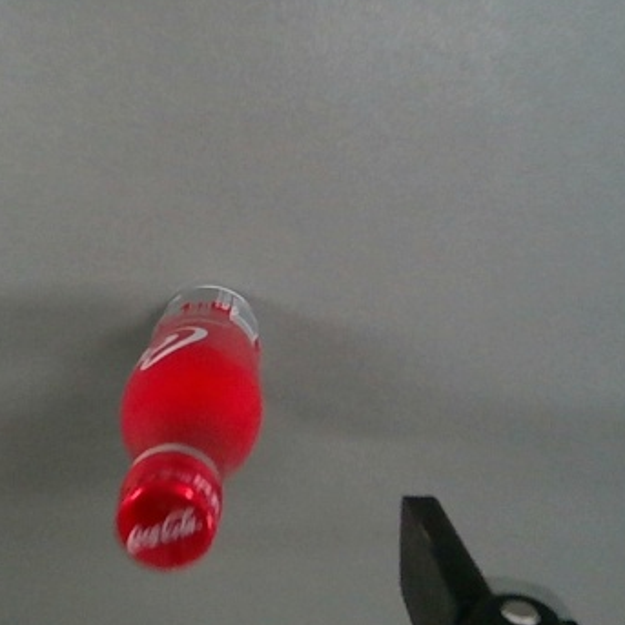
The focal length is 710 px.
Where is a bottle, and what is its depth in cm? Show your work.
Position in the image: (192, 405)
Endpoints: (120, 425), (257, 430)
Apparent size = √((257 - 120)² + (430 - 425)²) = 137 px
Real size ≈ 4.4 cm
Depth = focal length × real size / apparent size = 710 × 4.4 / 137 = 22.8 cm
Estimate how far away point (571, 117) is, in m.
0.329
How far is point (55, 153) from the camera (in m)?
0.337
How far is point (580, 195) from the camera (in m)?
0.335
